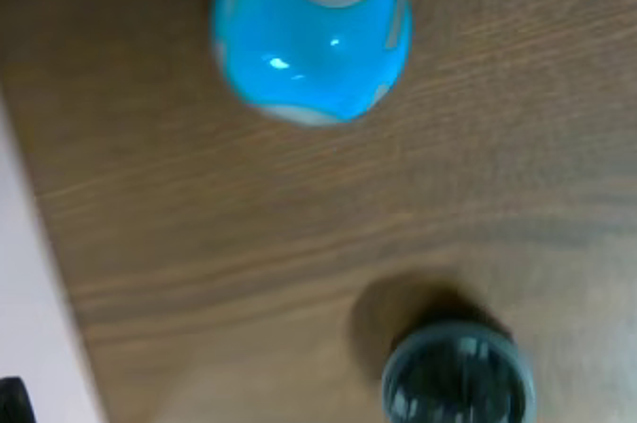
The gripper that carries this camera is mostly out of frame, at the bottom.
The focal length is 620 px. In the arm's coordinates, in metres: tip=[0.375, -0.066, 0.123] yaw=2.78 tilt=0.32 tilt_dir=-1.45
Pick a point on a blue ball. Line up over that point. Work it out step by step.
Blue ball: at (312, 14)
Going straight down, the gripper lands at: (388, 233)
Offset right in the image ≈ -0.017 m
Offset up in the image ≈ 0.071 m
Image right, in the arm's axes = (cos(yaw), sin(yaw)) = (cos(2.78), sin(2.78)) = (-0.935, 0.354)
Image up, in the arm's axes = (-sin(yaw), cos(yaw)) = (-0.354, -0.935)
Move = offset right * image right + offset up * image up = -0.017 * (-0.935, 0.354) + 0.071 * (-0.354, -0.935) = (-0.009, -0.072) m
New position = tip + move = (0.375, -0.066) + (-0.009, -0.072) = (0.366, -0.138) m
Distance to move = sqrt((-0.009)^2 + (-0.072)^2) = 0.073 m
Already lined up (within 0.02 m)? 0.073 >= 0.02, so no
